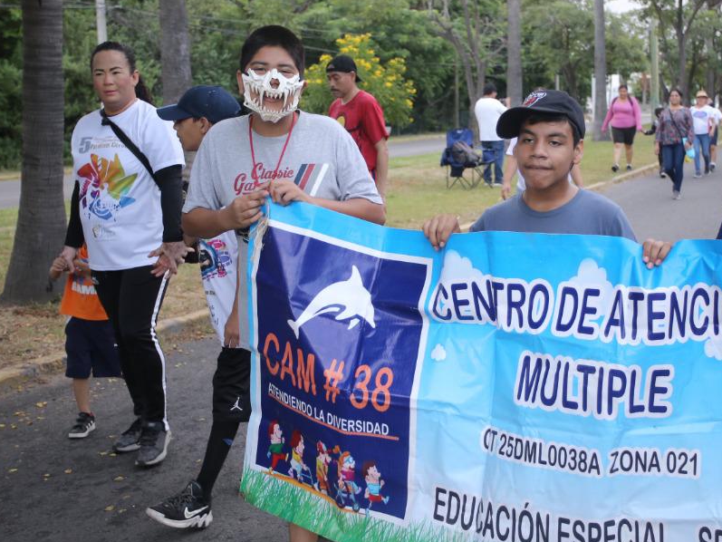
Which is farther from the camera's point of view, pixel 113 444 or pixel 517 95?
pixel 517 95

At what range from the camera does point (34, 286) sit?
8283mm

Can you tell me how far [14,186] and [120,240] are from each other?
70.5 feet

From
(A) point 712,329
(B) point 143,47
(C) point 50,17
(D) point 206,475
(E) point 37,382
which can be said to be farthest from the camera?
(B) point 143,47

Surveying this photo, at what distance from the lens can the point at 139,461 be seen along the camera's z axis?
15.8 feet

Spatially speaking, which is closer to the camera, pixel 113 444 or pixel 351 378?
pixel 351 378

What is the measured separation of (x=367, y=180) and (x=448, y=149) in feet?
46.5

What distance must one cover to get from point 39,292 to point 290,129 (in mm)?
5464

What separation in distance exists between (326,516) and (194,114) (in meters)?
2.59

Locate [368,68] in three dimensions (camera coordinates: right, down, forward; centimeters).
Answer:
(16, -438, 1938)

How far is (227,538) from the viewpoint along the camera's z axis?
4019mm

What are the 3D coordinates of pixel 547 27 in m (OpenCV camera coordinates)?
(9.17, -11.98, 43.29)

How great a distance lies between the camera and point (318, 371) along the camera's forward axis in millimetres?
2973

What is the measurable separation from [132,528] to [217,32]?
33086mm

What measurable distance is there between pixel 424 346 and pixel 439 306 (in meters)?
0.14

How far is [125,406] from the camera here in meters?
5.89

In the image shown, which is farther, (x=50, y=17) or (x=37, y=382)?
(x=50, y=17)

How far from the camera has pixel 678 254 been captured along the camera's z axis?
2631 mm

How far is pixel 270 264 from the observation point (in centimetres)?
313

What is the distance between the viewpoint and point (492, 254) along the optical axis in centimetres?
287

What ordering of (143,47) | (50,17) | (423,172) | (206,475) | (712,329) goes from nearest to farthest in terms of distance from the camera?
1. (712,329)
2. (206,475)
3. (50,17)
4. (423,172)
5. (143,47)

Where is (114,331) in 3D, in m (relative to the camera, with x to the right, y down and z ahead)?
(-1.35, 0.33, 5.12)

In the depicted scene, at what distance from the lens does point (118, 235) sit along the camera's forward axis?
4.77 m
